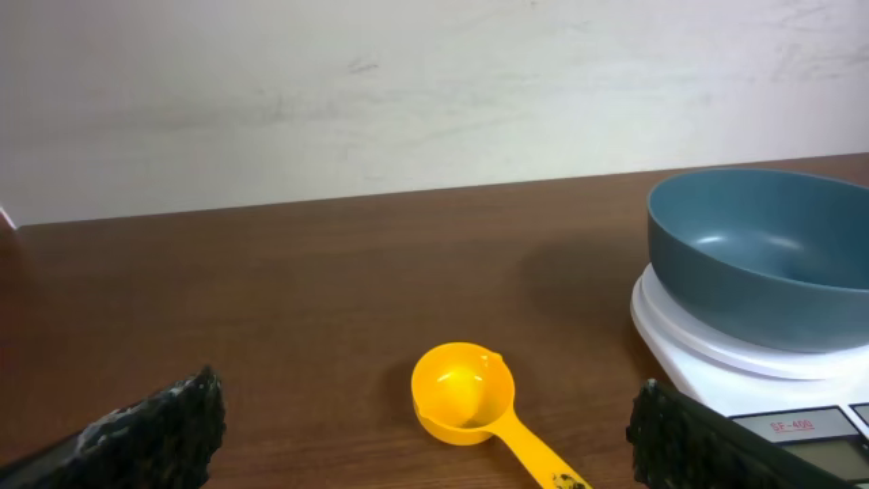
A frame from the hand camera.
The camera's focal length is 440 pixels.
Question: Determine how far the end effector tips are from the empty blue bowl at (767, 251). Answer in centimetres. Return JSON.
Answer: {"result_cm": 37.5}

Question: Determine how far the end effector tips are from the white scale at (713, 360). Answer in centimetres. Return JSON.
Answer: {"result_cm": 26.8}

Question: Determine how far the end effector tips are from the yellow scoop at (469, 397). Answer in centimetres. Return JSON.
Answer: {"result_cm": 21.3}

